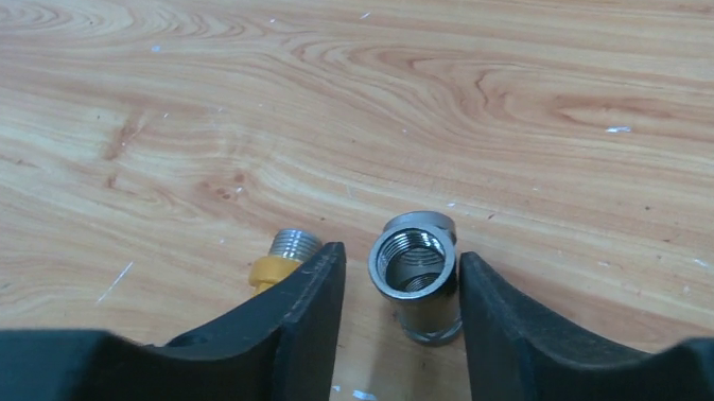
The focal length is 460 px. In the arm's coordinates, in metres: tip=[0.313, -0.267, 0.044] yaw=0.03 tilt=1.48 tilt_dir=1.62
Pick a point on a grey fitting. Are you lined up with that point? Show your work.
Grey fitting: at (413, 259)
Going straight down, the gripper lands at: (401, 262)
Offset right in the picture: about 0.003 m
Offset up in the picture: about 0.002 m
Picture right, in the arm's axes = (cos(yaw), sin(yaw)) = (cos(0.03), sin(0.03)) = (1.000, 0.030)
Picture up, in the arm's axes = (-sin(yaw), cos(yaw)) = (-0.030, 1.000)
Move = offset right * picture right + offset up * picture up = 0.003 * (1.000, 0.030) + 0.002 * (-0.030, 1.000) = (0.003, 0.002) m
Goal = tip + move = (0.313, -0.267) + (0.003, 0.002) = (0.316, -0.265) m
Distance to move = sqrt(0.003^2 + 0.002^2) = 0.004 m
Lined up (within 0.02 m)? 0.004 < 0.02, so yes
